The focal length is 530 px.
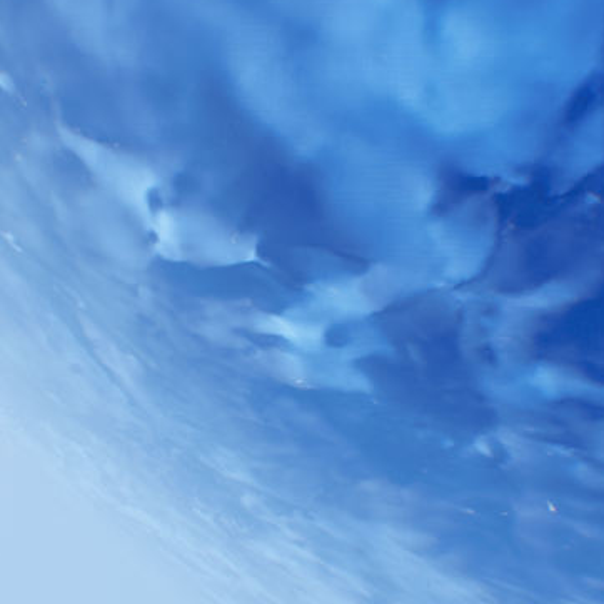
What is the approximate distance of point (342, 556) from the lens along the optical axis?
1968 centimetres

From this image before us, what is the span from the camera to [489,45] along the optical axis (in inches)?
268

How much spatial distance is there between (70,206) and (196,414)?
846 cm

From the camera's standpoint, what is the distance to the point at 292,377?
44.7 feet

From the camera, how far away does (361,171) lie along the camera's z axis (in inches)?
344

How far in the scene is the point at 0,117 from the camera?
13437mm

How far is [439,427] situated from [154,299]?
27.6ft

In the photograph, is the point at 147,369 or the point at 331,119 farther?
the point at 147,369

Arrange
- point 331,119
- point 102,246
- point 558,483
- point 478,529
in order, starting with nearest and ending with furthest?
point 331,119 → point 558,483 → point 478,529 → point 102,246

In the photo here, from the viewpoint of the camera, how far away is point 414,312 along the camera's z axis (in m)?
9.96

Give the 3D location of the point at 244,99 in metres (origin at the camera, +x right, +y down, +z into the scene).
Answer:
(-1.00, -3.24, 9.07)

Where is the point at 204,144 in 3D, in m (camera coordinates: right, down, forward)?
(-1.88, -2.87, 10.18)

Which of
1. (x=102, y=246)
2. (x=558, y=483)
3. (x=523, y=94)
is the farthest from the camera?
(x=102, y=246)

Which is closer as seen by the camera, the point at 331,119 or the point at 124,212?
the point at 331,119

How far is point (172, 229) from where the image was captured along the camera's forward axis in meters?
12.4

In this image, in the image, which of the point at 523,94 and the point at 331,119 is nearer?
the point at 523,94

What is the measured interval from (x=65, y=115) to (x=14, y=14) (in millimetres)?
2014

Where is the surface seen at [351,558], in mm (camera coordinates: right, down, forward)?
(1785, 9617, 19317)

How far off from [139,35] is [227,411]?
36.7ft

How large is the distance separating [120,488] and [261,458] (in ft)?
73.1

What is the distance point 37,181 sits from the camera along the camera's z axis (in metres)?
14.4

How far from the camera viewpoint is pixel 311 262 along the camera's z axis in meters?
10.6

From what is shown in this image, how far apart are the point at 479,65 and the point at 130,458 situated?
2694cm
